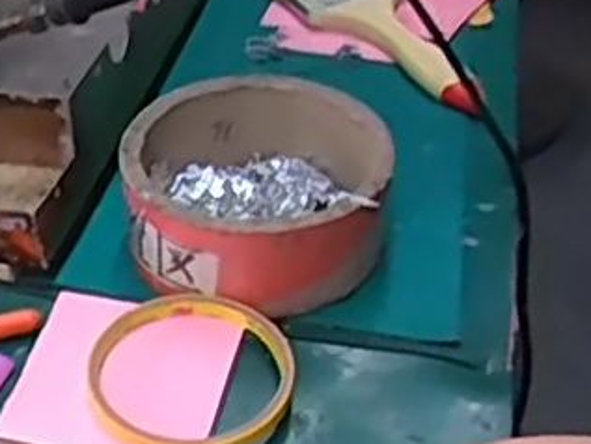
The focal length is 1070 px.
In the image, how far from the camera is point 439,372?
0.46 metres

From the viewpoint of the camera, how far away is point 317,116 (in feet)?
1.74

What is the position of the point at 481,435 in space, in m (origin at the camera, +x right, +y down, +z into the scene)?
(0.074, 0.085, 0.429)

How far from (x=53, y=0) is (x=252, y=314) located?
209mm

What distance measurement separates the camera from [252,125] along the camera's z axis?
21.67 inches

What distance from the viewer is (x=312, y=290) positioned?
475mm

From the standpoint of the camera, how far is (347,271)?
1.565 feet

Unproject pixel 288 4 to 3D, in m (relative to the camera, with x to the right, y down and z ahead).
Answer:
(-0.006, -0.135, 0.684)

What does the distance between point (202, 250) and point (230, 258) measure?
0.040 feet

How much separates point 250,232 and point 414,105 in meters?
0.20

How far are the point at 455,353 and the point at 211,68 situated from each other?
0.24 metres

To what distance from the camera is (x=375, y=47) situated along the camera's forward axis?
25.59 inches

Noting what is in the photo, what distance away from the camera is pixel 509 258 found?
52.3 cm

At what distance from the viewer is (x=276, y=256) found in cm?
45.7

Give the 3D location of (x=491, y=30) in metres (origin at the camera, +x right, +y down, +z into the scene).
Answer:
(0.119, -0.117, 0.687)

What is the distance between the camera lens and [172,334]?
0.47 meters

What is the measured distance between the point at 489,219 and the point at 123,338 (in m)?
0.19
